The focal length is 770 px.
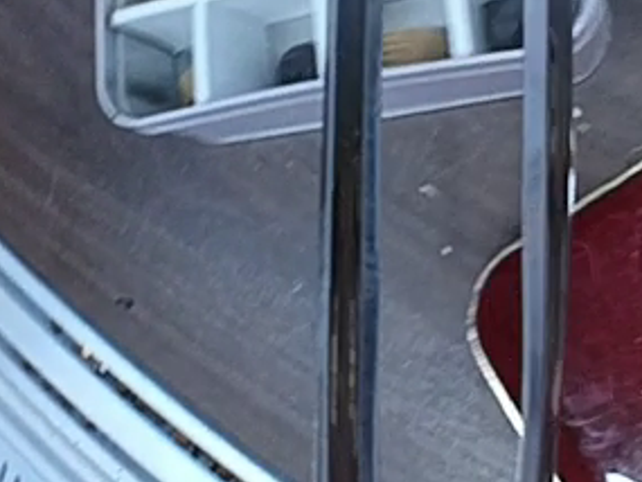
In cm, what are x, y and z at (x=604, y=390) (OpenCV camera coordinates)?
(9.9, 5.5, 25.7)

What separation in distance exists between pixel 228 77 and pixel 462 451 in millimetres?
165

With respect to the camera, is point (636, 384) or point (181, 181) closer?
point (636, 384)

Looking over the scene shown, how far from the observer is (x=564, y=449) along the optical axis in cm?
26.0

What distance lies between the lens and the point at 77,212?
0.356m

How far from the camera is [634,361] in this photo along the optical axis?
0.828ft

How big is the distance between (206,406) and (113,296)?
67 mm

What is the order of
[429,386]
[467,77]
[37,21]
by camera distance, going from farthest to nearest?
[37,21] > [429,386] > [467,77]

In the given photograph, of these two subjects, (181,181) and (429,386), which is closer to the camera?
(429,386)

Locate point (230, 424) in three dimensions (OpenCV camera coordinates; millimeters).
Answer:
(-39, 79, 323)

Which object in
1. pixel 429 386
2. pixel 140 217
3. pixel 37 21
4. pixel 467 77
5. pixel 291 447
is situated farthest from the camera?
pixel 37 21

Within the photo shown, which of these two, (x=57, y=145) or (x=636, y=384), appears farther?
(x=57, y=145)

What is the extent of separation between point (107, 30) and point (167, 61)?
1.33 inches

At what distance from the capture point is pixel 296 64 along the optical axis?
29.5 centimetres

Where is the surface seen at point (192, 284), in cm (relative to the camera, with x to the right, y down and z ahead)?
(-5.5, 1.9, 32.9)

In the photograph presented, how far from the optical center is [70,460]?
0.358 meters

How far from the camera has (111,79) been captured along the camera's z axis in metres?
0.279

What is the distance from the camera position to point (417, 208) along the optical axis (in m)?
0.286

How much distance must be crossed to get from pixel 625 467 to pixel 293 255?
15.2cm

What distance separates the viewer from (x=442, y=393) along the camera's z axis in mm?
284

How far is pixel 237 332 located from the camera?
320mm

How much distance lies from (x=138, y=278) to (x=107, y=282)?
1.9cm

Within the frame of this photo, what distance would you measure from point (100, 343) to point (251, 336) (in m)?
0.084
